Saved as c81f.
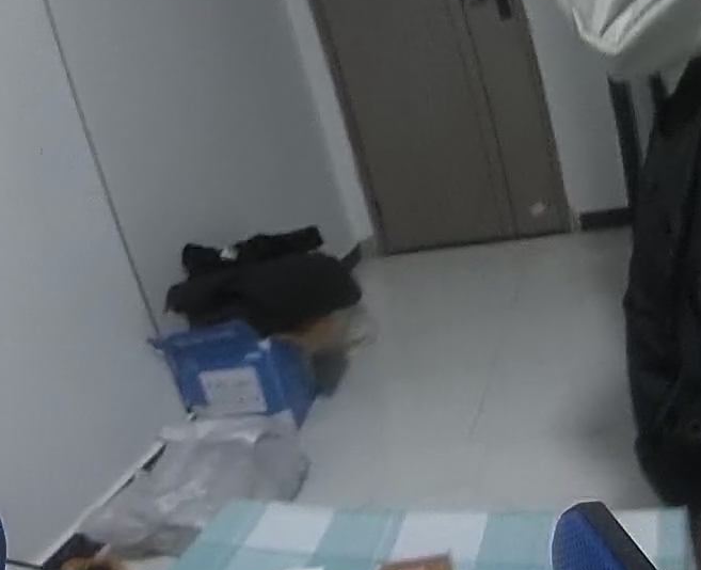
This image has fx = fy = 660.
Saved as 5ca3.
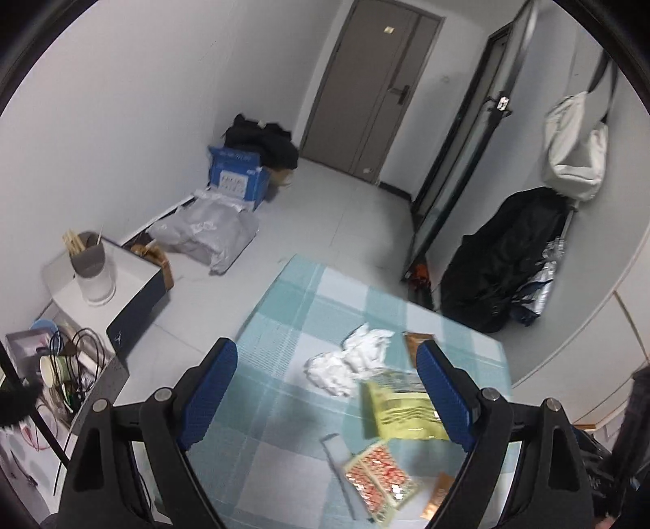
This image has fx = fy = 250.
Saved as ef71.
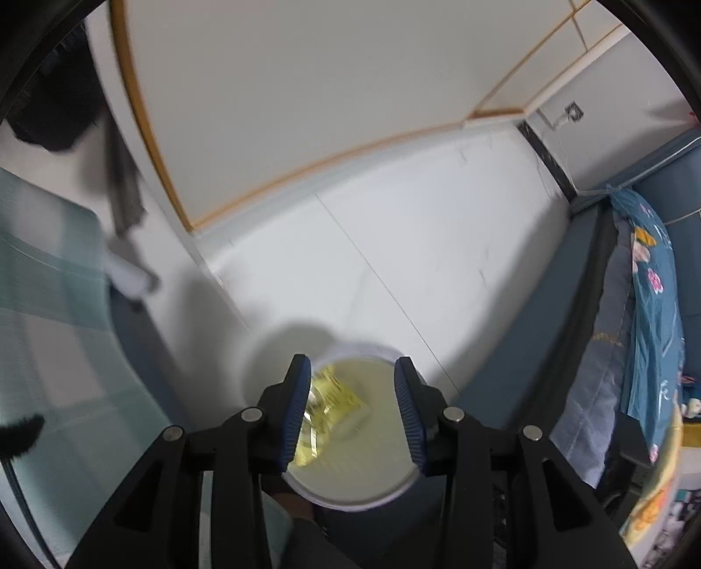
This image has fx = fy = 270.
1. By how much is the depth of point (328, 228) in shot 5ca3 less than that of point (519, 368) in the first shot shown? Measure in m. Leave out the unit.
0.26
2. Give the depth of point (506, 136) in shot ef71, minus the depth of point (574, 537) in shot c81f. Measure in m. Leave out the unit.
0.86
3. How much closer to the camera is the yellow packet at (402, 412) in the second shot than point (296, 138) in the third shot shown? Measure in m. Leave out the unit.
0.12
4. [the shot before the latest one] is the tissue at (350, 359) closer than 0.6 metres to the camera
Yes.
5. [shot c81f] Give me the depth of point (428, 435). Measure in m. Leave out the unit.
1.44
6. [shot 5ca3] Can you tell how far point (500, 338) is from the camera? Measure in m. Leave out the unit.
0.54
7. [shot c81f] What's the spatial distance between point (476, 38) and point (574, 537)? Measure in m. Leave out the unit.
2.53
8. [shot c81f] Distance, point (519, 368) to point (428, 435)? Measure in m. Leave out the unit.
0.33
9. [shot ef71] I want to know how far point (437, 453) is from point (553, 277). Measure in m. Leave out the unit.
0.85
